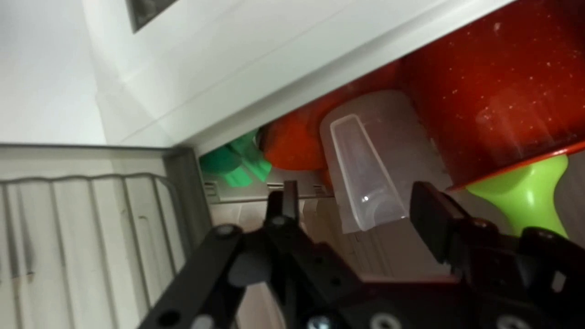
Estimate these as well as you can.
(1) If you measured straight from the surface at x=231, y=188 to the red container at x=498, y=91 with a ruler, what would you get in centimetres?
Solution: 15.7 cm.
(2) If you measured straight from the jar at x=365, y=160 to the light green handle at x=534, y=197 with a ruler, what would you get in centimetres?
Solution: 7.8 cm.
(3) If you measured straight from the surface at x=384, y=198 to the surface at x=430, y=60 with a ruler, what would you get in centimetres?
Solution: 7.6 cm.
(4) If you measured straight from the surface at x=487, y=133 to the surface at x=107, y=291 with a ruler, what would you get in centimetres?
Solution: 16.2 cm.
